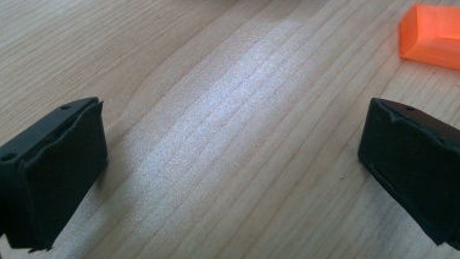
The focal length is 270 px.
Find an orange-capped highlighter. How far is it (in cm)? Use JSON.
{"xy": [436, 26], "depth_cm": 10.4}
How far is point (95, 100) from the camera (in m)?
0.080
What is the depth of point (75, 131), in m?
0.069
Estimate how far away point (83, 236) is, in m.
0.086
